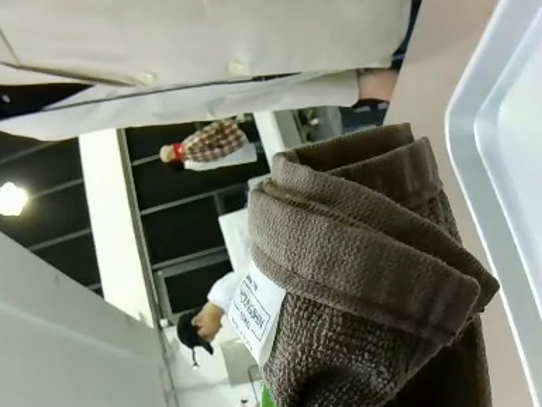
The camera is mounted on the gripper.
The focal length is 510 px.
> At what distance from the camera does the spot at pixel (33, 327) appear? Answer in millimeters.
Estimated at 3085 millimeters.
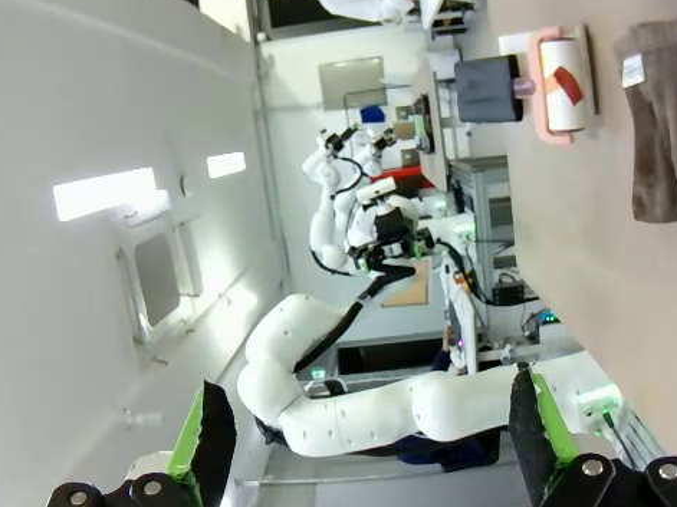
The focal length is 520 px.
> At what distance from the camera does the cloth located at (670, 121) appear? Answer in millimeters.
Estimated at 337 millimeters.
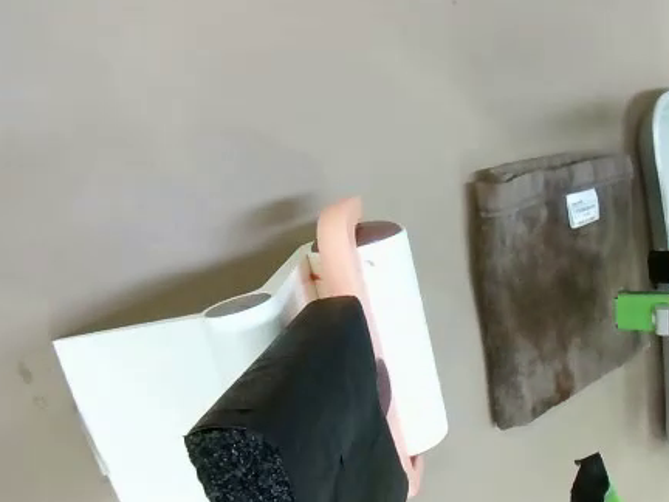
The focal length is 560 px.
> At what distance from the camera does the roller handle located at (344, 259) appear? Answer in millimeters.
Estimated at 216 millimeters.
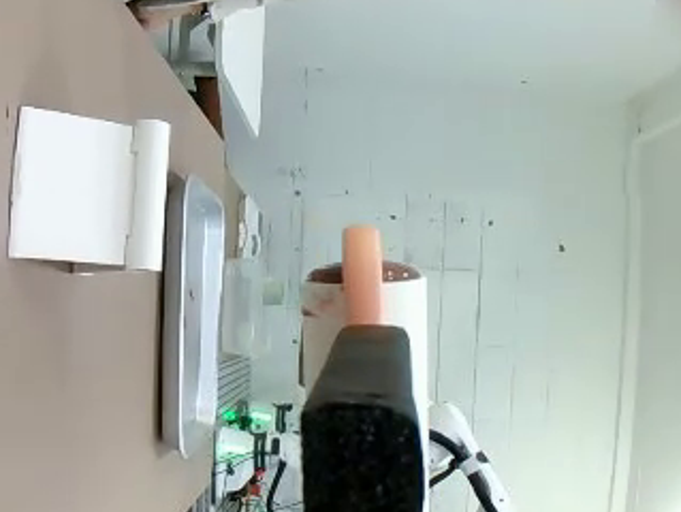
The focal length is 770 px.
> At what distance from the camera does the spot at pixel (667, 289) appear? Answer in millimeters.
Estimated at 3363 millimeters.
